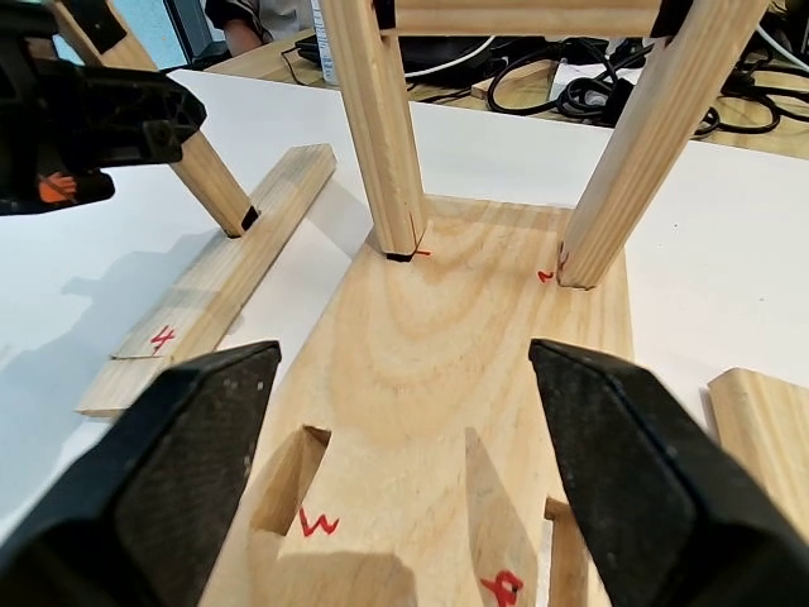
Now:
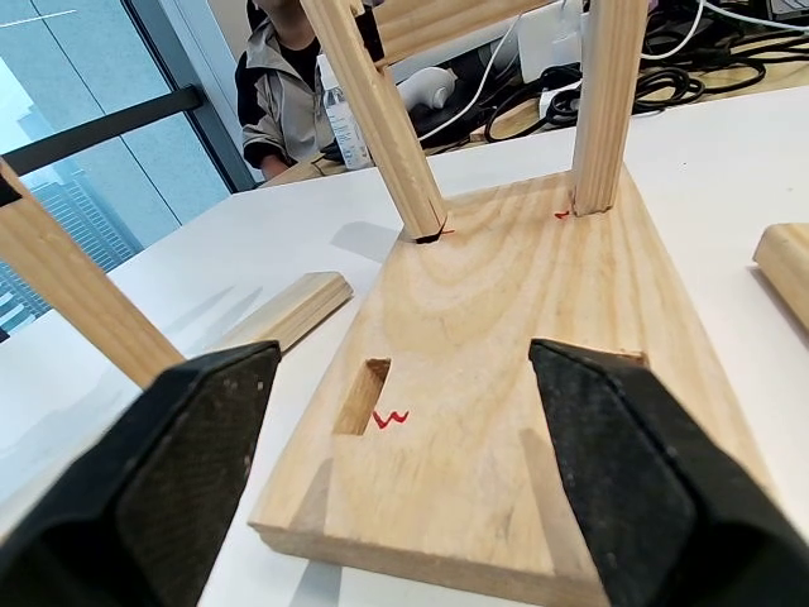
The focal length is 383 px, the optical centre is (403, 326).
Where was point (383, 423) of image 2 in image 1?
[309, 528]
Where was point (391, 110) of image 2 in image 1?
[389, 101]
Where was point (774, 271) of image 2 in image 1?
[723, 416]
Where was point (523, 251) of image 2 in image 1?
[497, 316]
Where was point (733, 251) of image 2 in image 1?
[693, 361]
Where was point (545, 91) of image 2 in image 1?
[563, 62]
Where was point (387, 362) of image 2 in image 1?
[327, 434]
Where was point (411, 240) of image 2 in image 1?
[380, 252]
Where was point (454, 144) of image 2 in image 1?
[452, 93]
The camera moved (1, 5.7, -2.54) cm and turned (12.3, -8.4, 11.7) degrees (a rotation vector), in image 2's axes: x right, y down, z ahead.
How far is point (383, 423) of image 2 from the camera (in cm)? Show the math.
Same point in image 1: (309, 528)
Lens distortion: small
Without the rotation = (309, 528) rotated by (-12.3, 8.4, -11.7) degrees = (414, 655)
Disparity in y = 655 - 423 = 232 px
Pixels from centre = 655 - 326 = 329 px
Depth = (focal length * move down - pixels from centre * move ahead) / disparity = (383 * 5.7 - 329 * (-2.54)) / 232 = (2183.1 - (-835.66)) / 232 = 3018.76 / 232 = 13.0 cm
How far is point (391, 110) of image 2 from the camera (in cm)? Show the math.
Same point in image 1: (389, 101)
Lens distortion: small
Without the rotation = (389, 101) rotated by (-12.3, 8.4, -11.7) degrees = (411, 202)
Disparity in y = 202 - 110 = 92 px
Pixels from centre = 202 - 326 = -124 px
Depth = (focal length * move down - pixels from centre * move ahead) / disparity = (383 * 5.7 - (-124) * (-2.54)) / 92 = (2183.1 - 314.96) / 92 = 1868.14 / 92 = 20.3 cm
